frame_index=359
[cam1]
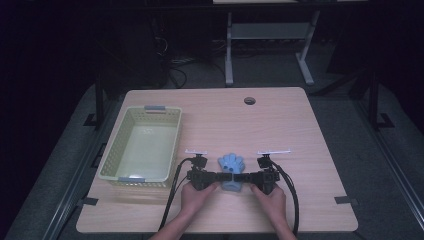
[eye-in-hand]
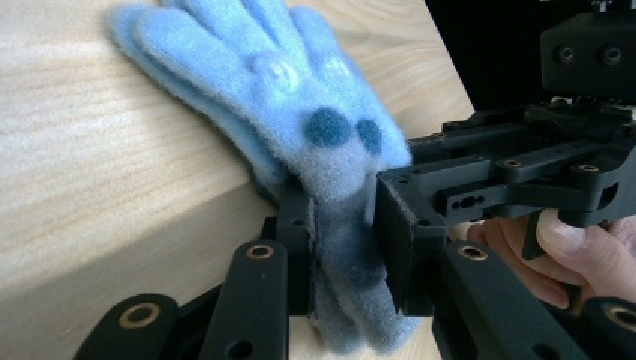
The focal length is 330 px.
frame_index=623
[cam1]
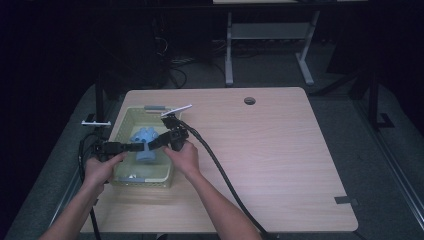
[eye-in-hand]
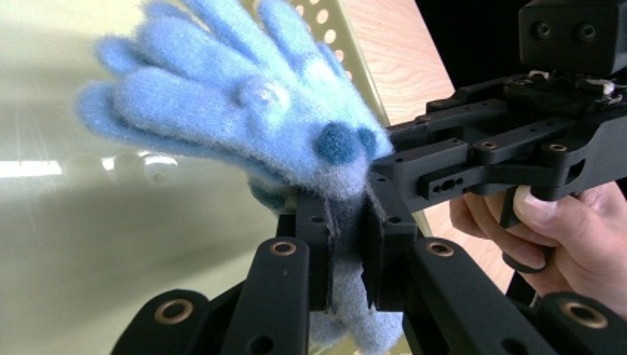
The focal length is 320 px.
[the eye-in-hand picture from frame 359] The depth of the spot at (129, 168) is 78 mm.
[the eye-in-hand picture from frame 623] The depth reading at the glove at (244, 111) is 83 mm.
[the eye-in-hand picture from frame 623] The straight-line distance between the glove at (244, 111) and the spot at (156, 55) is 27 mm.
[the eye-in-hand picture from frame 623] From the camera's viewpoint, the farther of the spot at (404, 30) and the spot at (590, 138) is the spot at (404, 30).
